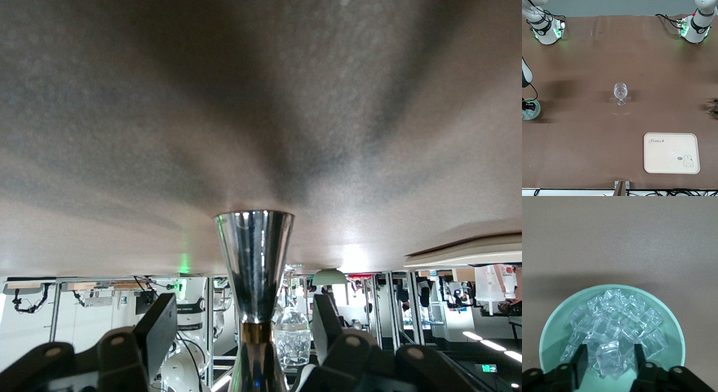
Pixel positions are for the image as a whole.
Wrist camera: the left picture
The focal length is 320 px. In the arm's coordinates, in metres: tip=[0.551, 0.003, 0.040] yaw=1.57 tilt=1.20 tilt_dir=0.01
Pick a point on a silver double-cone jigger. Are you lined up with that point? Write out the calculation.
Silver double-cone jigger: pixel (254, 261)
Going straight down, the gripper lands at: (240, 226)
Offset right in the image: about 0.007 m
Offset up in the image: about 0.027 m (measured in the arm's xy plane; from this camera angle, the point appears below the landing spot)
Image right, in the arm's axes = (cos(yaw), sin(yaw)) = (cos(1.57), sin(1.57)) = (0.001, 1.000)
Image up, in the arm's axes = (-sin(yaw), cos(yaw)) = (-1.000, 0.001)
Move = offset right * image right + offset up * image up = 0.007 * (0.001, 1.000) + 0.027 * (-1.000, 0.001) = (-0.027, 0.007) m
Target = tip + move = (0.551, 0.003) + (-0.027, 0.007) = (0.524, 0.010) m
Length of the move = sqrt((-0.027)^2 + 0.007^2) = 0.028 m
Lined up (within 0.02 m)? 0.028 >= 0.02, so no
